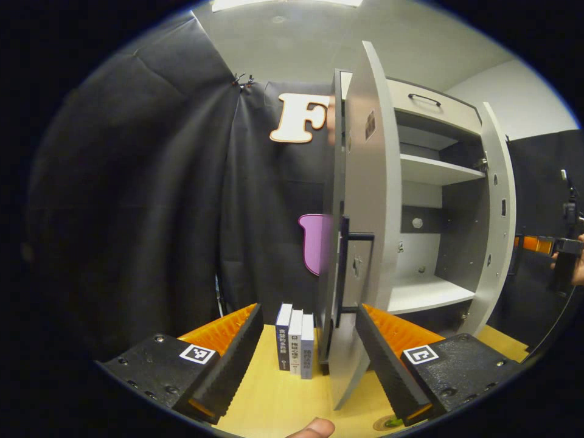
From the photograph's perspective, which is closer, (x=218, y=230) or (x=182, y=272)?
(x=182, y=272)

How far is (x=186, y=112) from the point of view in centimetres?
47.6

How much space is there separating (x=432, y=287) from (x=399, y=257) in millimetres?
185

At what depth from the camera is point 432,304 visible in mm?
387

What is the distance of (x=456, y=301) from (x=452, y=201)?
1.363ft

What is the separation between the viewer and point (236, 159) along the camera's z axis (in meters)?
0.735

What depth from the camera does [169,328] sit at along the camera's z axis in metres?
0.413

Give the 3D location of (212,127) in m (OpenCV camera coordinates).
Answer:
(-0.311, -0.390, 0.617)

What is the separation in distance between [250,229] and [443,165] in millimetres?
697

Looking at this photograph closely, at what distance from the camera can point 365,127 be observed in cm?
21.5

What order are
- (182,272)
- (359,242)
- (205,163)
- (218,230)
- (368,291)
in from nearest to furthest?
(368,291) < (359,242) < (182,272) < (205,163) < (218,230)

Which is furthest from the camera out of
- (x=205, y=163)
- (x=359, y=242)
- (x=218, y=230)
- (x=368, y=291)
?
(x=218, y=230)

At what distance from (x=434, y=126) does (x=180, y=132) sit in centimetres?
77.6

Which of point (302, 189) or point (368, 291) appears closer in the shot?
point (368, 291)

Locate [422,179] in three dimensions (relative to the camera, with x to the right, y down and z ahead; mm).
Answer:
(455, -161, 560)

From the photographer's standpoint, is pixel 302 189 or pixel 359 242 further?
pixel 302 189

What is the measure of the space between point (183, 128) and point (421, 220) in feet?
2.993

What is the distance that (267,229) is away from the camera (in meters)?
0.748

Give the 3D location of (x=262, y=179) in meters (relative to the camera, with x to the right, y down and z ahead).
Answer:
(-0.119, -0.176, 0.751)

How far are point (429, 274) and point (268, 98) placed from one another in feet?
3.754

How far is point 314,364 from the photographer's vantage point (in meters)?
0.460

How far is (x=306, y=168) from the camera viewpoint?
732 mm

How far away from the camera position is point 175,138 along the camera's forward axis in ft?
1.528
